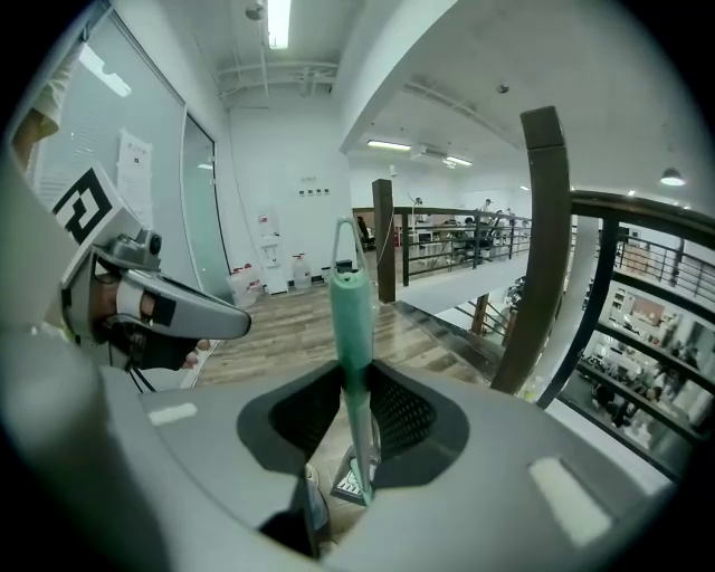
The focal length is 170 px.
<question>Depth estimate for the broom at (350, 312), please. In inches, please. Answer in a sentence.</question>
<answer>By my estimate, the broom at (350, 312) is 3.8 inches from the camera.</answer>
<question>ok so the surface at (444, 370) and the surface at (402, 124), which one is further away from the camera in this shot
Answer in a sentence.</question>
<answer>Of the surface at (444, 370) and the surface at (402, 124), the camera is farther from the surface at (402, 124).</answer>
<question>Estimate how far from the lens the surface at (431, 342) is. In inches, please. Answer in a sentence.</question>
<answer>Seen from the camera, the surface at (431, 342) lies at a depth of 46.7 inches.</answer>
<question>What's the distance from my viewpoint to the surface at (336, 189) in inches? Tell me briefly.</question>
<answer>The surface at (336, 189) sits 103.1 inches from the camera.</answer>
<question>Give the depth of the surface at (451, 337) relative to the camera. In inches, please. Answer in a sentence.</question>
<answer>From the lens, the surface at (451, 337) is about 47.2 inches away.</answer>
<question>If you stretched a string from the surface at (451, 337) straight to the broom at (350, 312), how long would it be in inches? Answer in a sentence.</question>
<answer>distance from the surface at (451, 337) to the broom at (350, 312) is roughly 55.2 inches</answer>
<question>Please report the distance between the lens and the surface at (339, 163). In inches, please. Answer in a sentence.</question>
<answer>Along the camera's viewing axis, the surface at (339, 163) is 98.8 inches out.</answer>
<question>What distance separates the surface at (246, 320) from the camera in inches? Tell me briefly.</question>
<answer>The surface at (246, 320) is at a depth of 5.1 inches.</answer>
